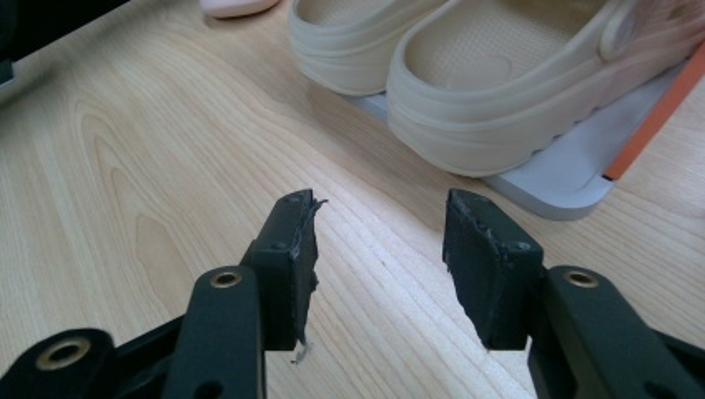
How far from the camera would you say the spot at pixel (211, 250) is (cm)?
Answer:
~21.6 cm
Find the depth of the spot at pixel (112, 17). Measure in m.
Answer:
~0.416 m
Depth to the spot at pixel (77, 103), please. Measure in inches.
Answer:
~13.0 in
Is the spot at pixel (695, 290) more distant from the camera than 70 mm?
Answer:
Yes
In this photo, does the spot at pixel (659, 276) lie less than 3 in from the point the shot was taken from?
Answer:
No
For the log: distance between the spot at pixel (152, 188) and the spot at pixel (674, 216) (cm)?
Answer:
~31.0 cm
